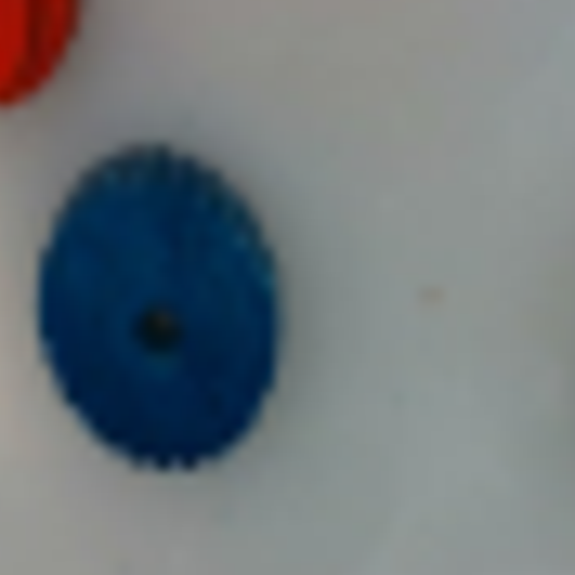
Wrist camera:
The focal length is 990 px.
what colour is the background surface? pale grey
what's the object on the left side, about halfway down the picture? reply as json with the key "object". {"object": "blue gear"}
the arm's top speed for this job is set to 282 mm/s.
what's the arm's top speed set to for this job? the arm's top speed is set to 282 mm/s.
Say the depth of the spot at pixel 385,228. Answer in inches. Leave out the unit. 11.8
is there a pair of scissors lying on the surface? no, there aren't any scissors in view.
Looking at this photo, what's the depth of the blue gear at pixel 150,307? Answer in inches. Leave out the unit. 12.6
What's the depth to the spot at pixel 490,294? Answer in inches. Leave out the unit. 11.8
